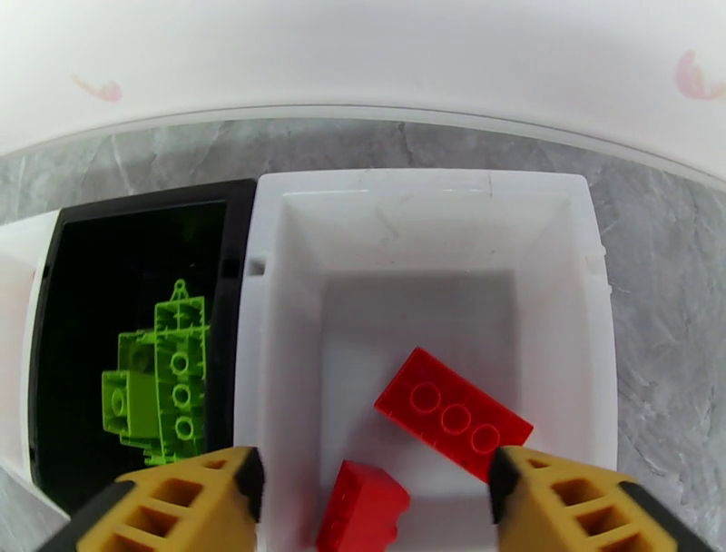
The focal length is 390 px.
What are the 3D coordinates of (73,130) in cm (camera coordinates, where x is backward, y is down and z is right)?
(-28.3, -16.1, -32.1)

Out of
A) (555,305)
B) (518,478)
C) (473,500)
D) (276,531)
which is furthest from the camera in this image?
(473,500)

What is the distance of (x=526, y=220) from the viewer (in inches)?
5.41

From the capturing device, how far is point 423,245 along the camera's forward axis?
16.2cm

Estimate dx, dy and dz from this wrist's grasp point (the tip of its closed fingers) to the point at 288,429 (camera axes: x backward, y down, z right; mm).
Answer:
(-34, 4, -31)

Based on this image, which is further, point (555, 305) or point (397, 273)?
point (397, 273)

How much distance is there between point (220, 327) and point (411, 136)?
16.6 cm

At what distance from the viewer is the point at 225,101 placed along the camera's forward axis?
0.854 feet

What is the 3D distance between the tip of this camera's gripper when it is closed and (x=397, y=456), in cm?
8.5

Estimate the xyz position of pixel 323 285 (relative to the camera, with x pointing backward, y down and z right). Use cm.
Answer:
(-18.7, 0.3, -2.3)

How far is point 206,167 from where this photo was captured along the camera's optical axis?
0.23 meters

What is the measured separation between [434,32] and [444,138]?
0.07m

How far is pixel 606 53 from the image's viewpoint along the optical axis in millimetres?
160

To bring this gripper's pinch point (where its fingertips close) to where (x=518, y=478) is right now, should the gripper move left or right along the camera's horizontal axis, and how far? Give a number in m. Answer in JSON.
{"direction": "right", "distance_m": 0.031}

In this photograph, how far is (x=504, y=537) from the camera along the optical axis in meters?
0.07

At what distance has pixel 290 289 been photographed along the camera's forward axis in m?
0.14

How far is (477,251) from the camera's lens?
16.6 cm

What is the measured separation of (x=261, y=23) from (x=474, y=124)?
15.2 centimetres

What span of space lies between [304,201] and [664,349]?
210mm

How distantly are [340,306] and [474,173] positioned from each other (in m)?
0.10

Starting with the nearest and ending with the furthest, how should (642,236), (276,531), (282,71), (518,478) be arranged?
(518,478), (276,531), (642,236), (282,71)

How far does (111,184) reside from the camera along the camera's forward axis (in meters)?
0.24

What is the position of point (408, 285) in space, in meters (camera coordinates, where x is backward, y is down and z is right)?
(-0.189, 0.003, 0.019)

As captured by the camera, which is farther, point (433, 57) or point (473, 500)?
point (433, 57)

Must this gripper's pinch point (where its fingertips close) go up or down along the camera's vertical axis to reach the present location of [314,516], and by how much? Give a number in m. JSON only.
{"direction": "down", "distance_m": 0.058}

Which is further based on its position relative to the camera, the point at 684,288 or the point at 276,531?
the point at 684,288
